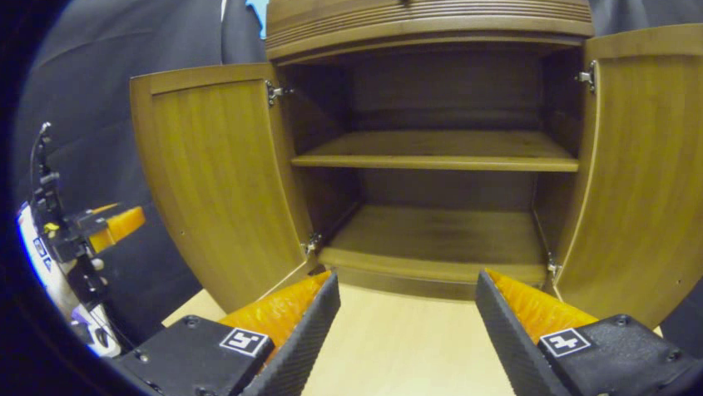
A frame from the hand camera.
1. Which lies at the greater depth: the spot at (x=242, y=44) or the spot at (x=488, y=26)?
the spot at (x=242, y=44)
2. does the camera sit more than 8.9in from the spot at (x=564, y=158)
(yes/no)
yes
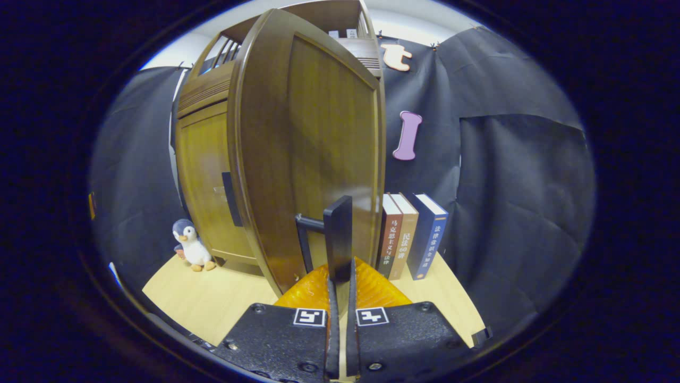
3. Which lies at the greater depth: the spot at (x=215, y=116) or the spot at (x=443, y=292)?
the spot at (x=443, y=292)
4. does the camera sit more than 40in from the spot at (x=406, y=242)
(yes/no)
no
